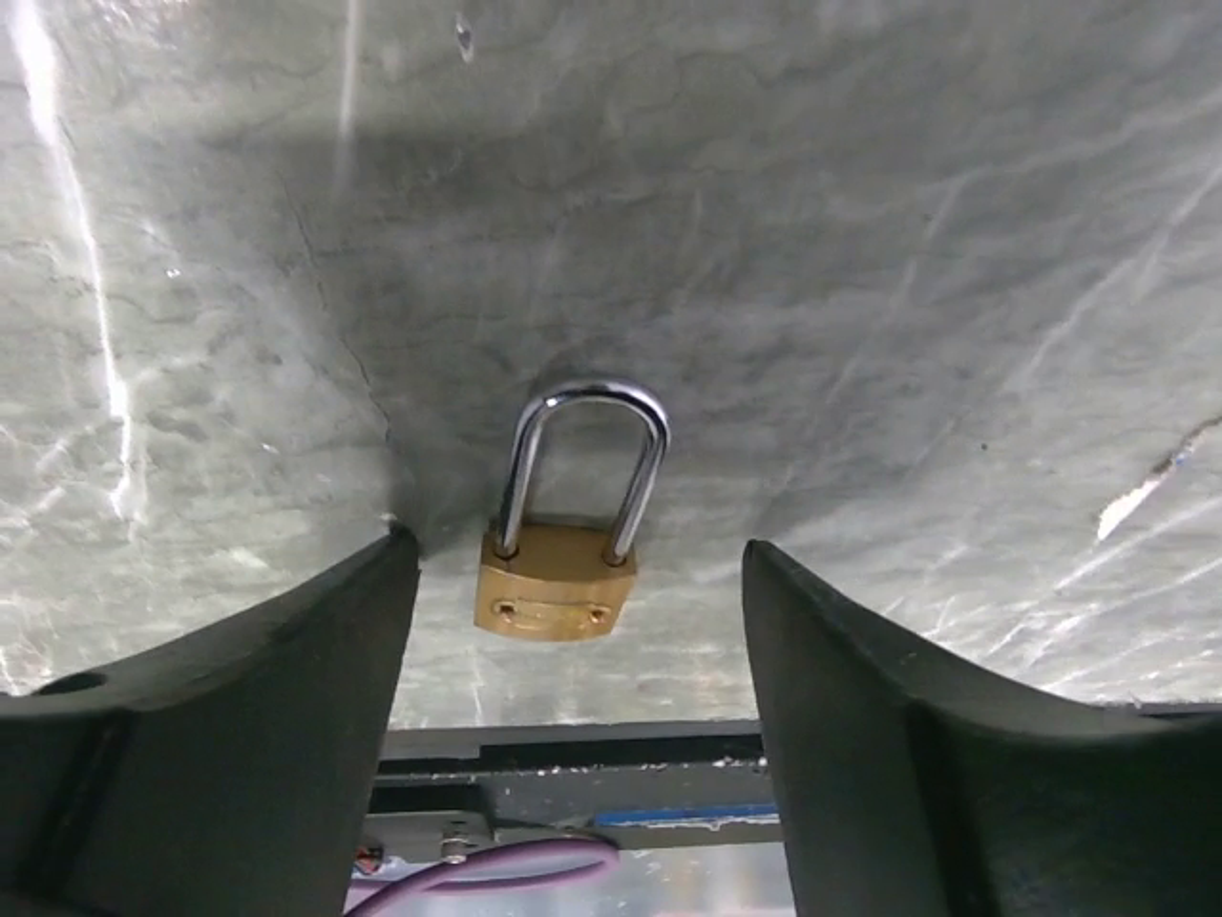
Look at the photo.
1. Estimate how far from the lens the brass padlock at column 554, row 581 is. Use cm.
14.3
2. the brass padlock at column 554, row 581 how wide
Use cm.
2.7
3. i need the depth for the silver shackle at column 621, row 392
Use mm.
119
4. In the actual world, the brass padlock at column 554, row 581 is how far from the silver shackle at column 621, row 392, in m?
0.043
